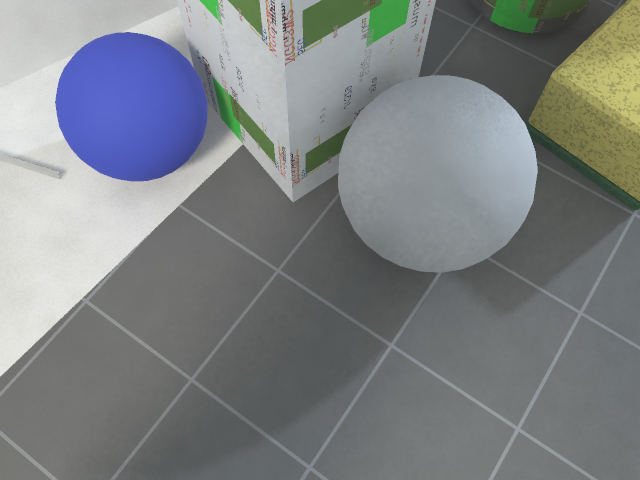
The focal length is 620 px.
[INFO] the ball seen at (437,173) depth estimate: 7 inches
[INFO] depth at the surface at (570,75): 9 inches
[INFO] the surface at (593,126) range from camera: 10 inches
